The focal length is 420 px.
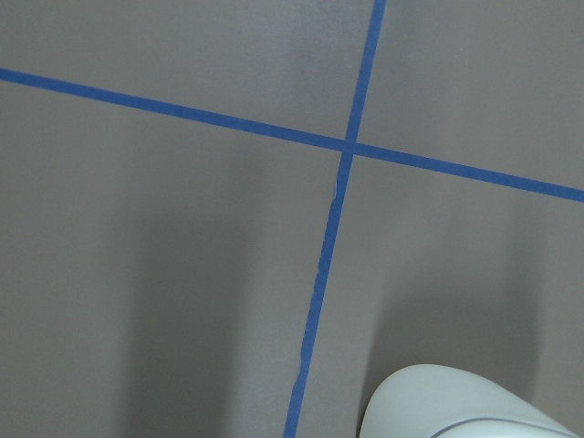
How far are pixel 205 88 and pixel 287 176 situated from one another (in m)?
0.104

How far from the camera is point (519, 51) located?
0.369 m

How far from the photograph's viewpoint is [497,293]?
14.31 inches

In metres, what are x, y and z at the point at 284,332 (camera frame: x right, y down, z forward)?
(-0.008, 0.098, 0.359)

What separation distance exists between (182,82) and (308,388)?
28.3 cm

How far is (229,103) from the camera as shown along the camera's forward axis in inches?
14.27

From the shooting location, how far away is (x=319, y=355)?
0.359 meters

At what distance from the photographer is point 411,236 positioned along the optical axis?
36.3 cm

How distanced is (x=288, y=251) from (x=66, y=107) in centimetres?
22.6

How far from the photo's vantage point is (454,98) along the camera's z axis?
36.7cm

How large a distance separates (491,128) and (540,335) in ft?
0.605

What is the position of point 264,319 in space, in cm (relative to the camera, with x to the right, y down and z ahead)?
(-2.5, 8.7, 35.9)

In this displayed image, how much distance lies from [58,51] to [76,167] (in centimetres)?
10.1

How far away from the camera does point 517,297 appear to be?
36.4 centimetres

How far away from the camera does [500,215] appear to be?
1.198 feet

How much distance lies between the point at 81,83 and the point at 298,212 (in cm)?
21.6

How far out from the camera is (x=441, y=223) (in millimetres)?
364

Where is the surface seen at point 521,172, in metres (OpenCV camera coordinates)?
(0.199, -0.039, 0.366)
